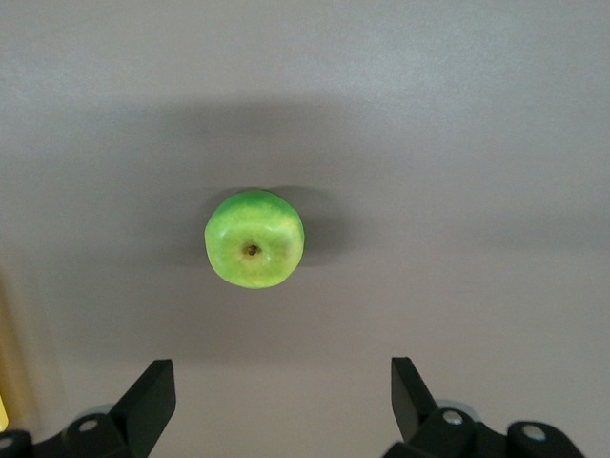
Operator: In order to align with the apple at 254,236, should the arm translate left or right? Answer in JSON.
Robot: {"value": "left"}
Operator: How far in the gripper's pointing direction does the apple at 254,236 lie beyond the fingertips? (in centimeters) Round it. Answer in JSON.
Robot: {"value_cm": 12}
